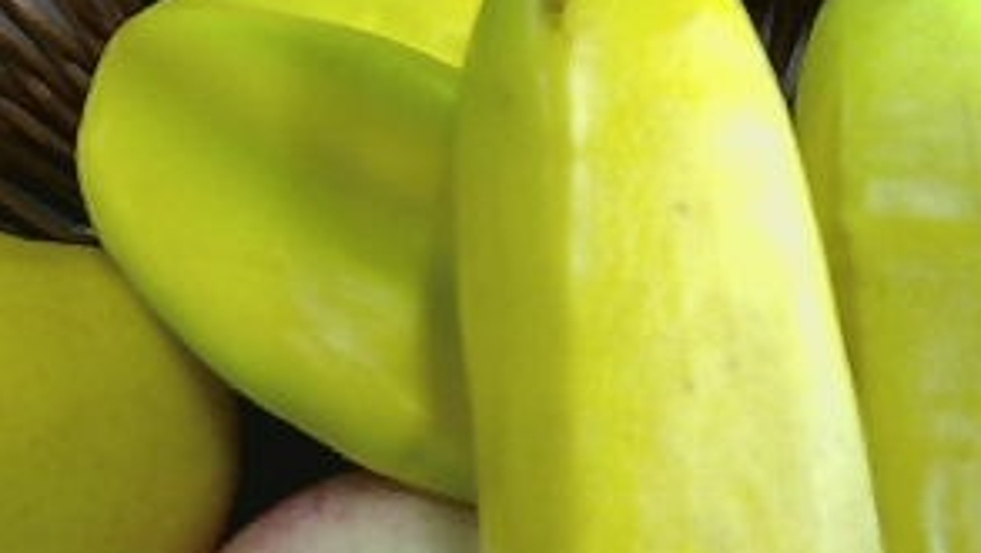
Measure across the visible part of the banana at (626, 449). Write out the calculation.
Real size ≈ 3.7 cm
Endpoints: (475, 459), (859, 434)
Size in pixels = √((859 - 475)² + (459 - 434)²) = 385 px
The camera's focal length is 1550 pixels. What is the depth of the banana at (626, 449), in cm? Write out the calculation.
Distance from the camera = focal length × real size / size in pixels = 1550 × 3.7 / 385 = 14.9 cm
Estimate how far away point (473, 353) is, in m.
0.157
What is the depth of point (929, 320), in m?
0.160
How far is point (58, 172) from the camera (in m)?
0.245
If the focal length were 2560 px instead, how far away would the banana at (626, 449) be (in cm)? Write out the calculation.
Distance from the camera = focal length × real size / size in pixels = 2560 × 3.7 / 385 = 24.6 cm
